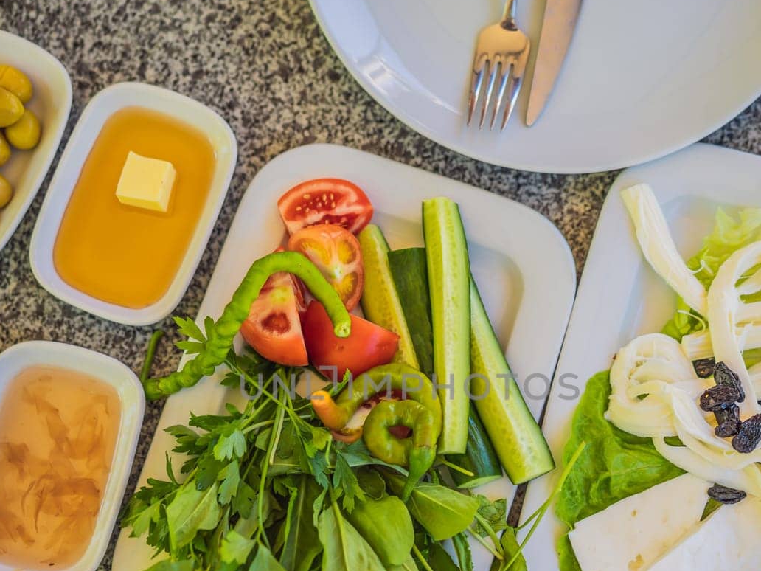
If you measured from the camera, would the white ceramic dish at (x=650, y=305) or the fresh herb bunch be closer? fresh herb bunch
Along the viewing direction, how far away is the vegetable platter at (x=339, y=409) (cm)? Number only. 45.1
For this image, determine the depth of the green chili pepper at (x=240, y=316). (Unit: cm) Number only. 42.6
Estimate the camera's range to pixel (x=330, y=76). (Unit: cm) Number only. 50.8
At what distance from the camera does pixel (x=532, y=152) appear (cm)? Number only. 48.4
